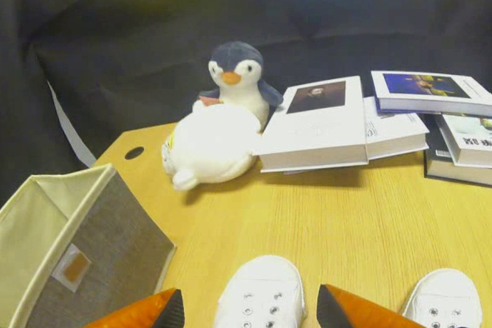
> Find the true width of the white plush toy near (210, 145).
That'd be about 169mm.
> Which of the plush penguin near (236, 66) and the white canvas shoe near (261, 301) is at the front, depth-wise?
The closer one is the white canvas shoe.
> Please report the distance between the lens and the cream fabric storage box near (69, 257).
Its depth is about 194mm.
